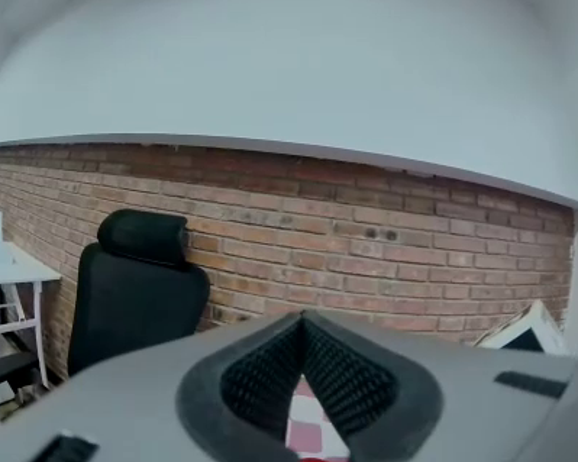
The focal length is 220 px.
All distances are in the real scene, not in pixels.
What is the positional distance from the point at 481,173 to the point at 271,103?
0.720 metres

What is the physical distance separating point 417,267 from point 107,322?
1057mm

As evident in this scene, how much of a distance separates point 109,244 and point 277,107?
0.736 m

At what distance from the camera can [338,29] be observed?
61.1 cm

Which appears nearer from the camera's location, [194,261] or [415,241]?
[415,241]

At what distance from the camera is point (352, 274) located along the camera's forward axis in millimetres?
705

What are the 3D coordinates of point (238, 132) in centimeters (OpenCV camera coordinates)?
(-16.0, -30.2, 62.4)

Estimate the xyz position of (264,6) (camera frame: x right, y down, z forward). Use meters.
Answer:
(-0.119, -0.948, 0.649)

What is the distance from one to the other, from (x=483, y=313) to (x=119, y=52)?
1.985 m

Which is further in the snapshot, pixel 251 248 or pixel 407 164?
pixel 251 248

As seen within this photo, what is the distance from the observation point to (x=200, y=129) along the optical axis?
63.9 centimetres

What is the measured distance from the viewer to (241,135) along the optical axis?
24.52 inches

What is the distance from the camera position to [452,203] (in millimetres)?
677

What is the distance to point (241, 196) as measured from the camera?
29.72 inches

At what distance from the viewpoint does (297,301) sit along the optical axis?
0.718 metres

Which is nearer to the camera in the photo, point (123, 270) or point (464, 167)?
point (464, 167)

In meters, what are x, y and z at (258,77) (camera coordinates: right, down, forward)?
(-0.108, -0.516, 0.629)

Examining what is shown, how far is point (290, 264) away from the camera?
28.63 inches

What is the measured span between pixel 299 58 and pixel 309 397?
1.023 meters

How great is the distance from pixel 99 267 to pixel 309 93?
3.069 ft

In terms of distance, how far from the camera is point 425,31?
57.5cm
